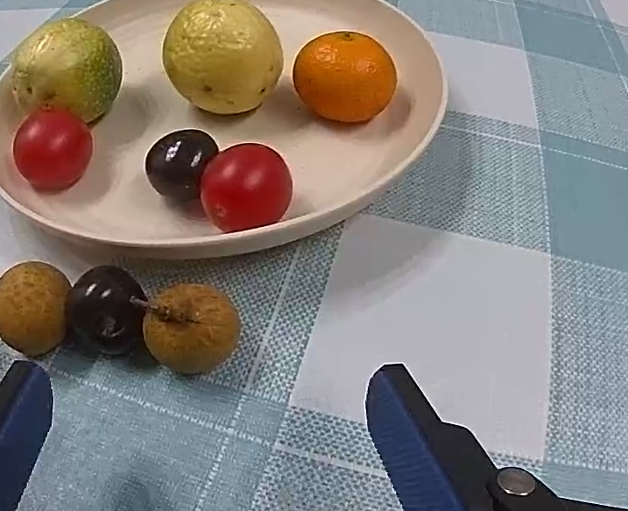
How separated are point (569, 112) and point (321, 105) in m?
0.127

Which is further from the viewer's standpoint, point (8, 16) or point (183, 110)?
point (8, 16)

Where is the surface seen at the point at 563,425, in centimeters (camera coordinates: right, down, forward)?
(7.7, 5.0, 14.3)

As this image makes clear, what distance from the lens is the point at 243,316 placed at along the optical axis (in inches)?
6.53

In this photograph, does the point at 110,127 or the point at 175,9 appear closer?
the point at 110,127

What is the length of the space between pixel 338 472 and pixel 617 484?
0.086 metres

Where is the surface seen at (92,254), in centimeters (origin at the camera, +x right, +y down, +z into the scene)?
(-7.8, 0.0, 17.9)

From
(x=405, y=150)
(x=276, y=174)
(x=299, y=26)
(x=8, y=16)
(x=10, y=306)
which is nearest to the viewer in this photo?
(x=10, y=306)

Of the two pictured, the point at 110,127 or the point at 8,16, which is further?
the point at 8,16

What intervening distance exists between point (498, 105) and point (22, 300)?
21.4cm

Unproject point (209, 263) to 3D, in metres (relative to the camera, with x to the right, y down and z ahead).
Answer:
(-0.035, 0.003, 0.177)

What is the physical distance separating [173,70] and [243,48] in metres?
0.030

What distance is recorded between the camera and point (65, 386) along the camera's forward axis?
14.7 cm

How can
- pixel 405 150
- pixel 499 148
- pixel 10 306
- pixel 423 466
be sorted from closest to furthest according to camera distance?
pixel 423 466 → pixel 10 306 → pixel 405 150 → pixel 499 148

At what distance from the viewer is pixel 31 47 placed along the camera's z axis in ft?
0.602

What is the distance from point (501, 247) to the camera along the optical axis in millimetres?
184

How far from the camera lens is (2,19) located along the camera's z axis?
0.309 meters

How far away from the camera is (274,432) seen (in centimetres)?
14.2

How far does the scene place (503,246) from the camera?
0.602 feet

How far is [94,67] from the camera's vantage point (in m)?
0.192

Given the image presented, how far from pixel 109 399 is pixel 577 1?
374 millimetres

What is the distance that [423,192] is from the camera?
19.9cm

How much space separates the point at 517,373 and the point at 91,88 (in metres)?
0.187
